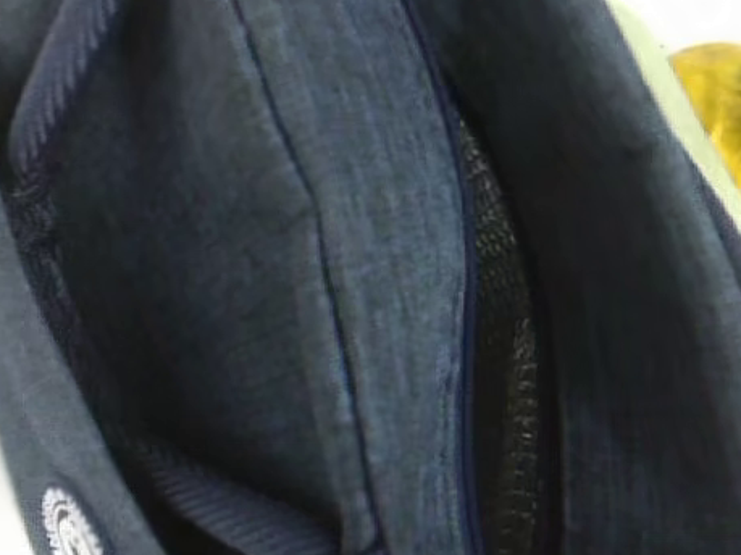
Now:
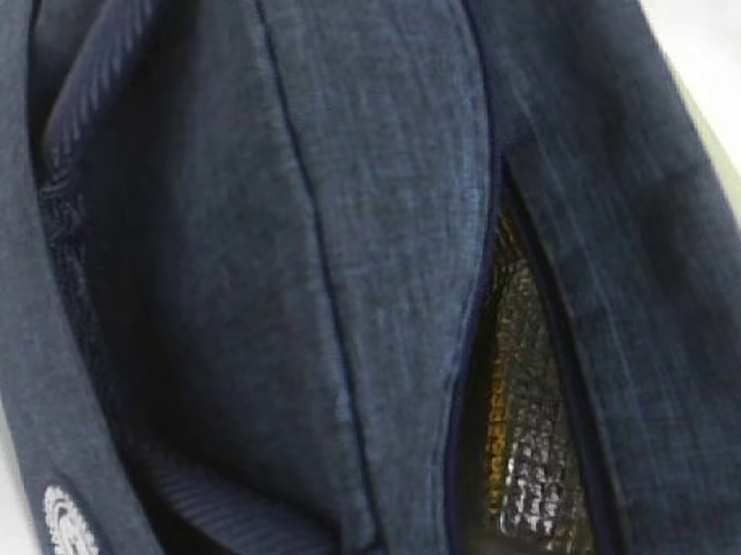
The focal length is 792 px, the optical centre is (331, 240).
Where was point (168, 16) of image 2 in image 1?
moved
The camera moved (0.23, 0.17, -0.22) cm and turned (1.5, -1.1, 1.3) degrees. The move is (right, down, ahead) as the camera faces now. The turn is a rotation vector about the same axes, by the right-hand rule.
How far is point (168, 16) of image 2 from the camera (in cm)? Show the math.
Same point in image 1: it moved, so can't triangulate
Estimated depth ≈ 14.3 cm
